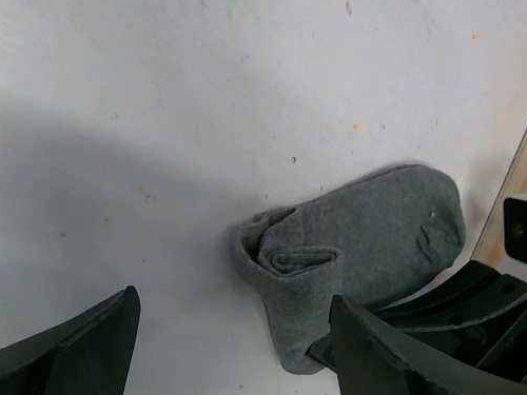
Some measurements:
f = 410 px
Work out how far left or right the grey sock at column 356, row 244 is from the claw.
6.7 cm to the right.
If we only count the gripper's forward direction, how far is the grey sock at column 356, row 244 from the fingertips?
7.6 cm.
